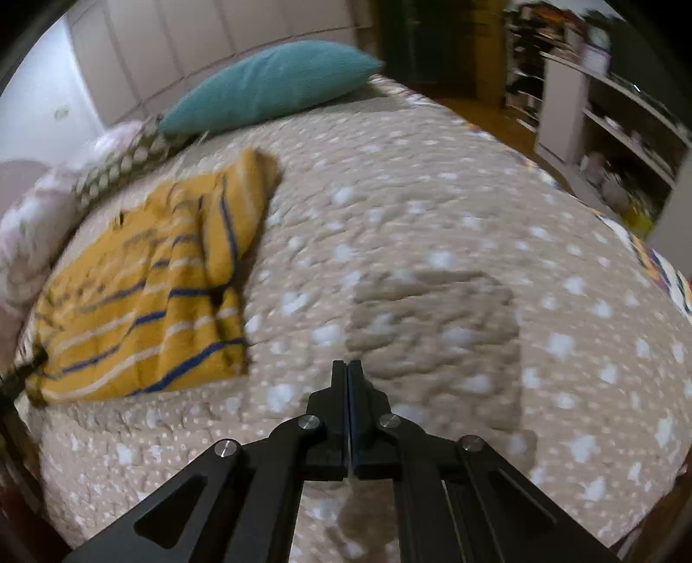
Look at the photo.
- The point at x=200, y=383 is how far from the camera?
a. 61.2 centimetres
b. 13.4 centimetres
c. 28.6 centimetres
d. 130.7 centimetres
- b
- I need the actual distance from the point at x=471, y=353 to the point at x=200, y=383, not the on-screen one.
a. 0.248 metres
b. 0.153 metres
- b
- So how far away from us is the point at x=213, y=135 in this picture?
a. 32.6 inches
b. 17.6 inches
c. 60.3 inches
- b
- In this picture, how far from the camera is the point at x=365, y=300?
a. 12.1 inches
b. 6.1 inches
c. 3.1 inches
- b
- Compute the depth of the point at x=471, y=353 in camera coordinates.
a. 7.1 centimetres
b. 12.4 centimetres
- b
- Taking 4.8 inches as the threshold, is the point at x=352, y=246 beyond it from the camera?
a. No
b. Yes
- b
